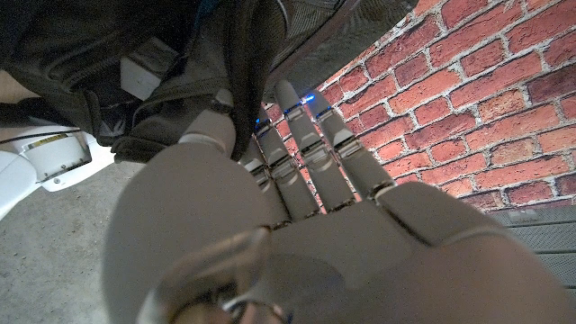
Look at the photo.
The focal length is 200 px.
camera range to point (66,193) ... 627 millimetres.
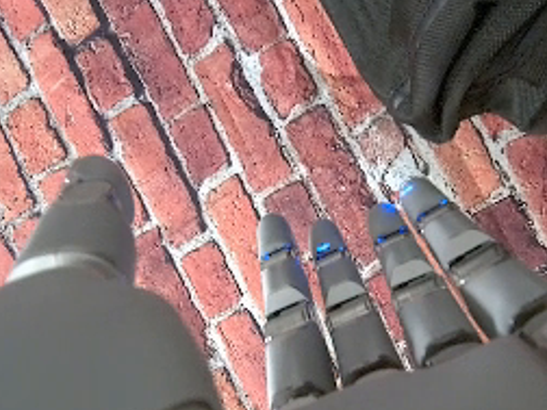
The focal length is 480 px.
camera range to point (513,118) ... 245 millimetres.
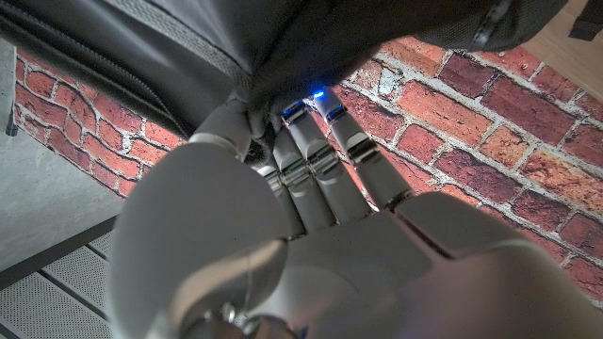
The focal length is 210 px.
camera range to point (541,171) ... 438 millimetres.
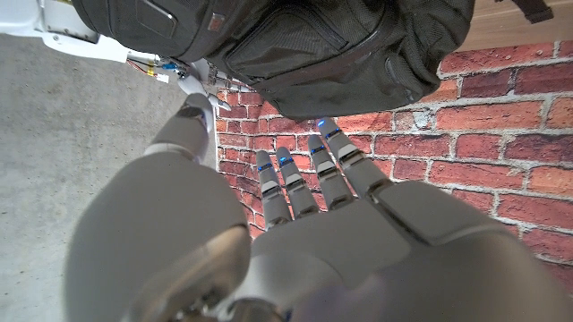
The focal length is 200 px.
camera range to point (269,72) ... 328 millimetres.
